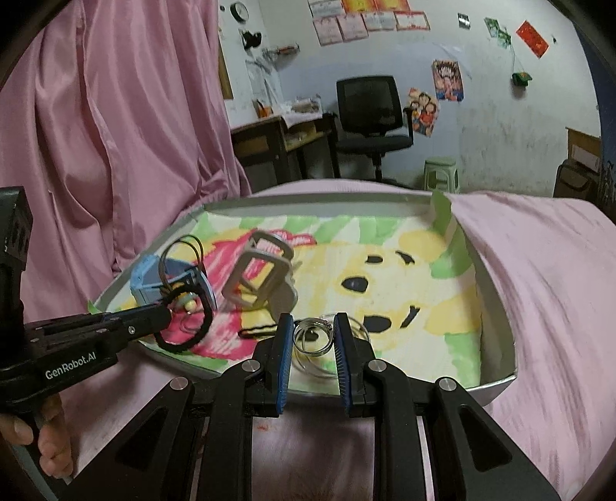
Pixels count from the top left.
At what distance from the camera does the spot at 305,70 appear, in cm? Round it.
about 148 centimeters
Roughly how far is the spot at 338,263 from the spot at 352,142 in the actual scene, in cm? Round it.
about 142 centimeters
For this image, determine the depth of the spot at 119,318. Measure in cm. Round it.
about 11 centimeters
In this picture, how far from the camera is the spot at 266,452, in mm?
about 93 millimeters
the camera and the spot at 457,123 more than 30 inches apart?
yes
